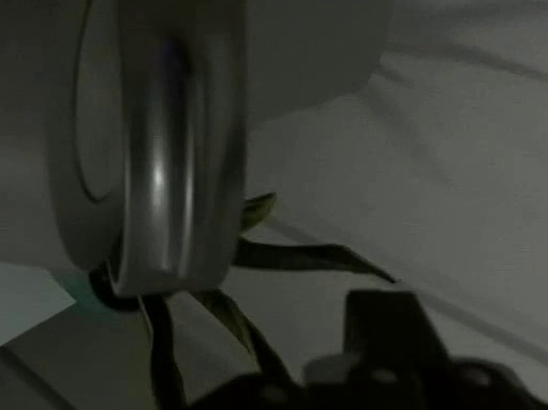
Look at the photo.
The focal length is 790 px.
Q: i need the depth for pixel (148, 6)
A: That's 18.3 centimetres.
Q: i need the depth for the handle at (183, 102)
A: That's 18.0 centimetres.
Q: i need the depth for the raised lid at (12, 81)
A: That's 17.8 centimetres.
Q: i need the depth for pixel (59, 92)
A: That's 18.3 centimetres.
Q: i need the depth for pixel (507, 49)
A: That's 68.8 centimetres.
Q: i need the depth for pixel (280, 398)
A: That's 11.8 centimetres.
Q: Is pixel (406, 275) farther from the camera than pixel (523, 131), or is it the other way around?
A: Pixel (406, 275) is the farther one.
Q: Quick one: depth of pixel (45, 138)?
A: Maybe 18.2 centimetres.
